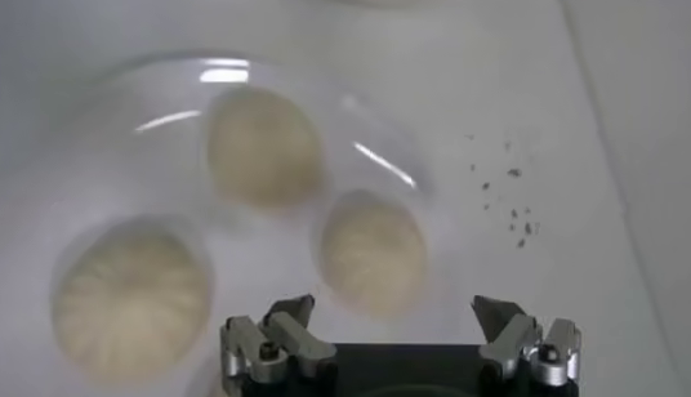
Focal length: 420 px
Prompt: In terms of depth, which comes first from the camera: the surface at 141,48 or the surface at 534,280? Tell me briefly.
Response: The surface at 141,48 is closer to the camera.

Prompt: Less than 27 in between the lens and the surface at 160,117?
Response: Yes

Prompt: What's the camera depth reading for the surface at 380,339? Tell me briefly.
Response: Around 12.3 in.

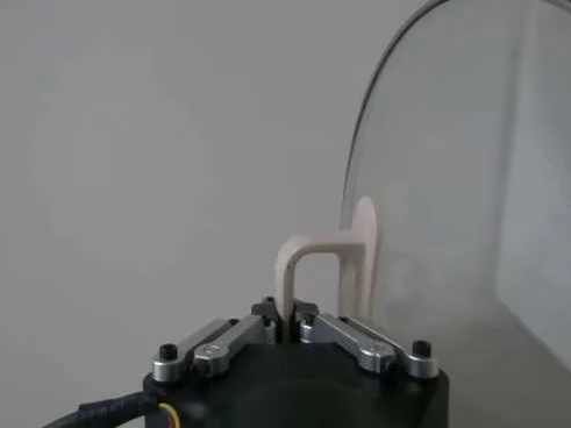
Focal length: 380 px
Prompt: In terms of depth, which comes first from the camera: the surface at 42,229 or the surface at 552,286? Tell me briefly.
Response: The surface at 552,286 is closer to the camera.

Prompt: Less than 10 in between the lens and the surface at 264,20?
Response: No

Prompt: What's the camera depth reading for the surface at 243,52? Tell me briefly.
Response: Around 19.7 in.

